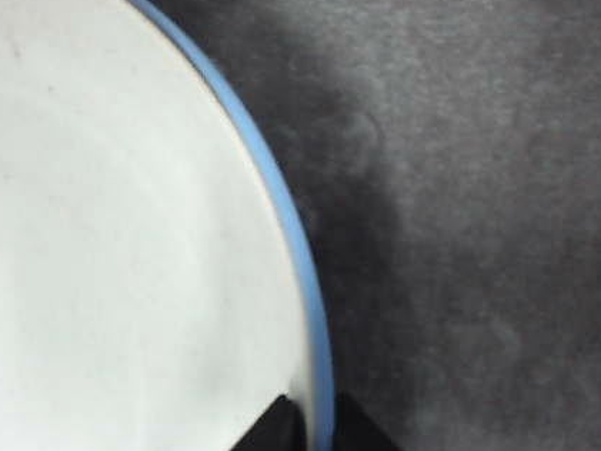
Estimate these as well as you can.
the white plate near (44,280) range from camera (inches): 6
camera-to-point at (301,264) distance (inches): 4
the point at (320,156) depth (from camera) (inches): 6
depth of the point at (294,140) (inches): 6
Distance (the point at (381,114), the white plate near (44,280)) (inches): 3
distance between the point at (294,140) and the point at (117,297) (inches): 2
